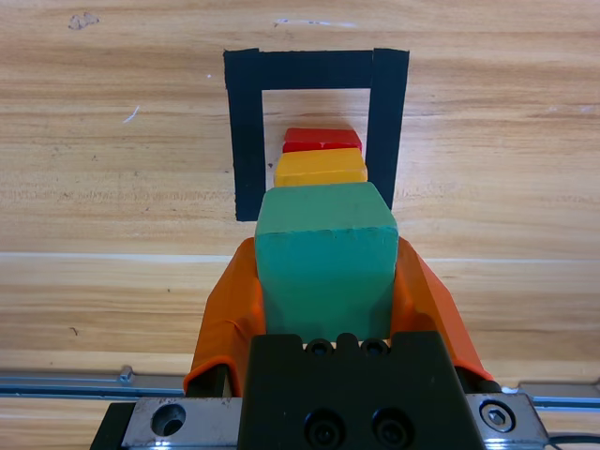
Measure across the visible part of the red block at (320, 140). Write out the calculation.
True span ≈ 4.1 cm
Endpoints: (284, 140), (360, 140)
Apparent span = 360 - 284 = 76 px
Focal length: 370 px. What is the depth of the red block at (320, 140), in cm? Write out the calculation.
Depth = focal length · true span / apparent span = 370 · 4.1 / 76 = 20.0 cm
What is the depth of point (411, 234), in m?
0.25
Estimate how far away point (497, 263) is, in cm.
25.5
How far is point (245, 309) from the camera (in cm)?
10.0
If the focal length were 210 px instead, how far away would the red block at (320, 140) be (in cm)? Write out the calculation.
Depth = focal length · true span / apparent span = 210 · 4.1 / 76 = 11.3 cm
